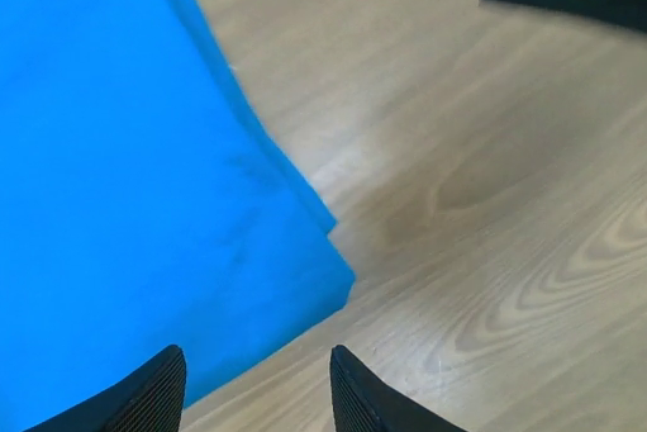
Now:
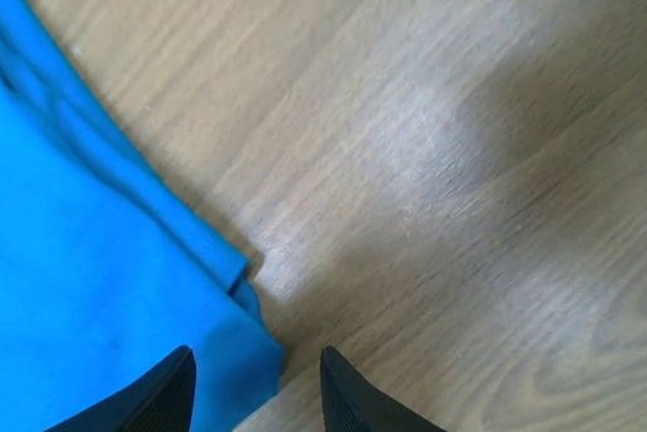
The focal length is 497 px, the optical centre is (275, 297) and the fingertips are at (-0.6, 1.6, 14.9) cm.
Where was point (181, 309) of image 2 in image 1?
[291, 244]
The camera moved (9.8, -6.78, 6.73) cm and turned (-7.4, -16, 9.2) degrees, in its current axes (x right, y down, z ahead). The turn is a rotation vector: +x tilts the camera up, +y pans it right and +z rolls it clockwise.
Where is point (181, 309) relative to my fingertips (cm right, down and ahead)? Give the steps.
Same point in image 1: (291, 244)
Lens distortion: small
Corrected for the turn = (291, 244) rotated by (7.4, 16, -9.2) degrees = (422, 160)
Shift in x = 422 - 181 = 241 px
Pixels from centre = 422 - 275 = 147 px
Depth = (focal length * move right - pixels from centre * move ahead) / shift = (497 * 9.8 - 147 * 6.73) / 241 = (4870.6 - 989.31) / 241 = 3881.29 / 241 = 16.1 cm
Right of the camera = (x - centre x) * depth / focal length = (181 - 275) * 16.1 / 497 = -3.0 cm
Down from the camera = (y - centre y) * depth / focal length = (309 - 297) * 16.1 / 497 = 0.4 cm
Offset = (right, down, depth) - fingertips = (-3.0, 0.4, 16.1) - (-0.6, 1.6, 14.9) = (-2.4, -1.2, 1.2) cm
Between the fingers? no
